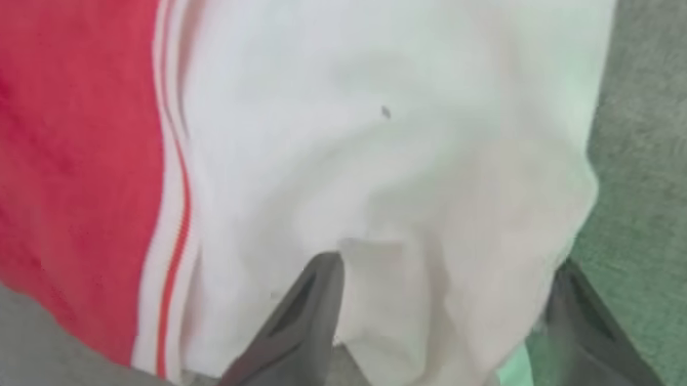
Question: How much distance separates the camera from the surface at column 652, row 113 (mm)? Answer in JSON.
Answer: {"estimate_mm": 97}

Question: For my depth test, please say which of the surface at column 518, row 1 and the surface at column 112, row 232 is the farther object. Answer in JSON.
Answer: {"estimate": "surface at column 112, row 232"}

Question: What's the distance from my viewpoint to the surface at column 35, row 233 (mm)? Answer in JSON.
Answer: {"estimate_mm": 167}

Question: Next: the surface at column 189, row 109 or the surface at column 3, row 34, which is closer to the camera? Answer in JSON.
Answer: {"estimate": "surface at column 189, row 109"}

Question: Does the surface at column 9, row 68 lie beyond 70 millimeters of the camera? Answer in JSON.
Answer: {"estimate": true}

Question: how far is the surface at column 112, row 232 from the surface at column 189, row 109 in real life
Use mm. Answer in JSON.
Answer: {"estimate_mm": 47}

